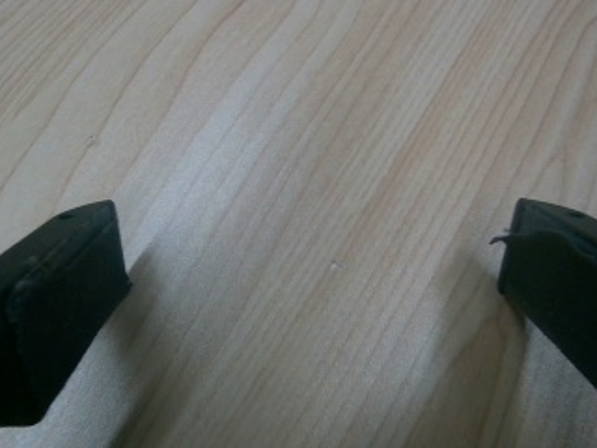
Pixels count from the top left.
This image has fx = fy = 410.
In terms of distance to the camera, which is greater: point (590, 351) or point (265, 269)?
point (265, 269)
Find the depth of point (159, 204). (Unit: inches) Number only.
4.1
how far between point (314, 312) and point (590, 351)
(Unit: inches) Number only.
2.0
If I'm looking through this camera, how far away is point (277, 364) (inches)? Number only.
3.5
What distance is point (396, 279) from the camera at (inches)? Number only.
3.9
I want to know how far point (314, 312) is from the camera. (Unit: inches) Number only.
3.7
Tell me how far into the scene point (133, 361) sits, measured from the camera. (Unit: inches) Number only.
3.5
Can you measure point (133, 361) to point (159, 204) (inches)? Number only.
1.5
